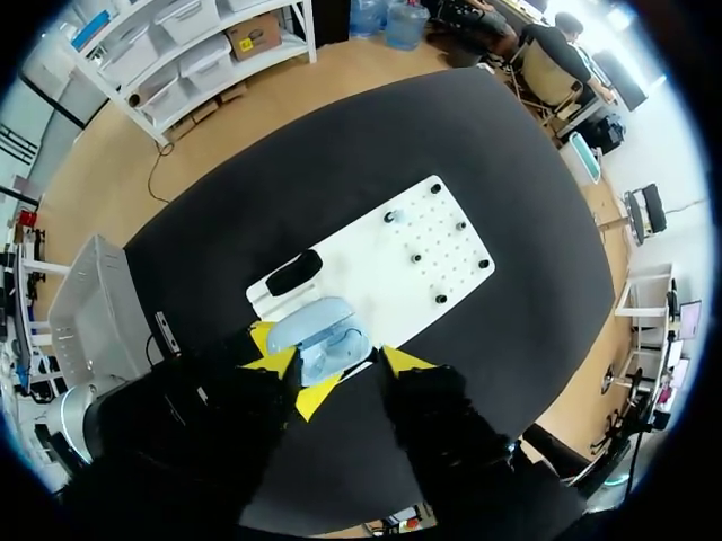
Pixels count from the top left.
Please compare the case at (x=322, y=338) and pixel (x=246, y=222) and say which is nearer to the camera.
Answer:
The case at (x=322, y=338) sits closer.
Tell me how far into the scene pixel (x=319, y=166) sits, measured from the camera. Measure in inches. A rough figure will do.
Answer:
Somewhere near 12 inches.
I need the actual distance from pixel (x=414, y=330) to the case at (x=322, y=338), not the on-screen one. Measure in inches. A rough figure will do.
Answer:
Looks like 7 inches.
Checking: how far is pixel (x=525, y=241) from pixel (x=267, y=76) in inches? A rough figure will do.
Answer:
About 66 inches, straight-line.
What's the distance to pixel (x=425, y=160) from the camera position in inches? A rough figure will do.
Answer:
Somewhere near 12 inches.
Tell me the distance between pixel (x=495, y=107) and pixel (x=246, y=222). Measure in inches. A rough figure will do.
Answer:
Looks like 20 inches.
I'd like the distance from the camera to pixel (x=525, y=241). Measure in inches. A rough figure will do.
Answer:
12 inches, roughly.
